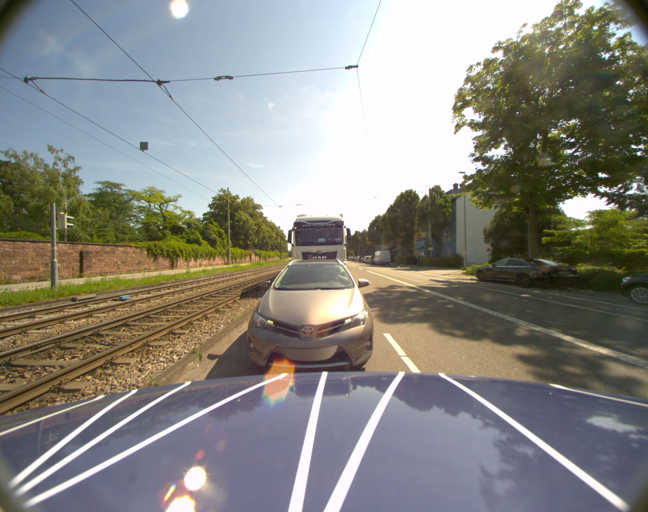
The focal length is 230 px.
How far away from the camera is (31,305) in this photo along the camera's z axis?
22.3 feet

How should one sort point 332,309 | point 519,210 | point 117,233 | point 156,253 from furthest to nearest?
1. point 117,233
2. point 156,253
3. point 519,210
4. point 332,309

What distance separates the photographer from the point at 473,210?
30839 mm

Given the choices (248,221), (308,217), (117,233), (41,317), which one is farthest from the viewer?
(117,233)

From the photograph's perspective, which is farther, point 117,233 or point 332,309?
point 117,233

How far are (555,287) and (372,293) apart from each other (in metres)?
9.39

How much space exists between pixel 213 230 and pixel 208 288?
21623 mm

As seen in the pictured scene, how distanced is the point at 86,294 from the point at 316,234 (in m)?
9.55

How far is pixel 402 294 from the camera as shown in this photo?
929 centimetres

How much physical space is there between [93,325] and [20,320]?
77.8 inches

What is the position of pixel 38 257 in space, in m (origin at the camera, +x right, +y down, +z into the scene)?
(-14.47, -0.04, 11.49)

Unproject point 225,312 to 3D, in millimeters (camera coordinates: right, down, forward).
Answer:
(-3047, 1636, 6960)

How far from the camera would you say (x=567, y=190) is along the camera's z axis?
532 inches

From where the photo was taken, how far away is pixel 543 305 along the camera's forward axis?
292 inches

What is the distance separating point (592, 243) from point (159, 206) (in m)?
54.6

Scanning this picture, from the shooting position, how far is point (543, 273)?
406 inches

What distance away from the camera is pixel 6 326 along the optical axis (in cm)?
556

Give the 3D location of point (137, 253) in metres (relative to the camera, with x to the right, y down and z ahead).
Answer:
(-14.39, -0.39, 17.40)

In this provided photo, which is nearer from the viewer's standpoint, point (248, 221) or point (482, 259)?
point (482, 259)

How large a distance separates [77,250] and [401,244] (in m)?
44.9

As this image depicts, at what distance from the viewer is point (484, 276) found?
13.9 meters

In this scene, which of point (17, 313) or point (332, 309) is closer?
point (332, 309)

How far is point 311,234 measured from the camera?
12.2 meters
